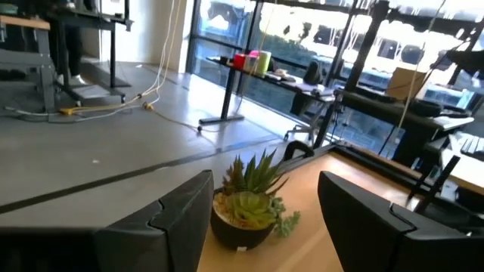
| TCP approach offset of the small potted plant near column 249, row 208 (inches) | 7.2 |
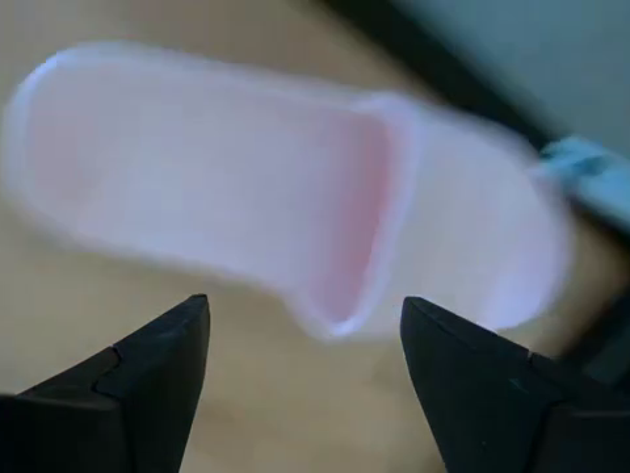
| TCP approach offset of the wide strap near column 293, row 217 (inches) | 3.1 |
